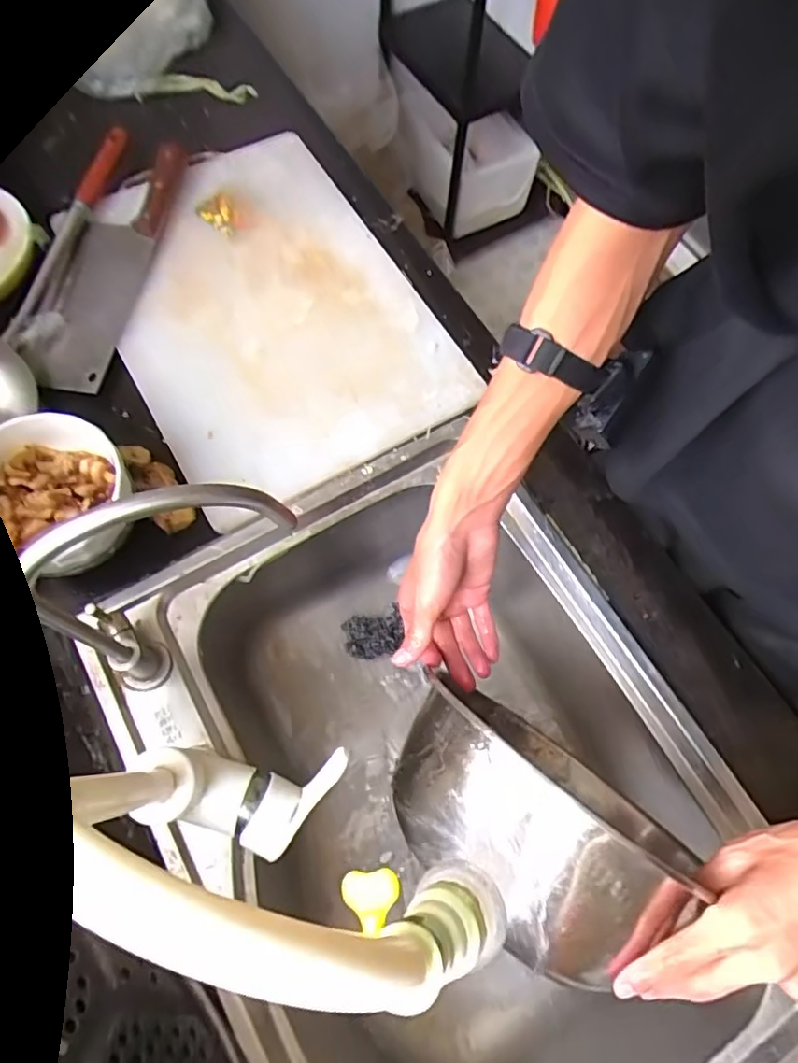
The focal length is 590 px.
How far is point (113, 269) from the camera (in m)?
0.627
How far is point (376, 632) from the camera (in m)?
0.669
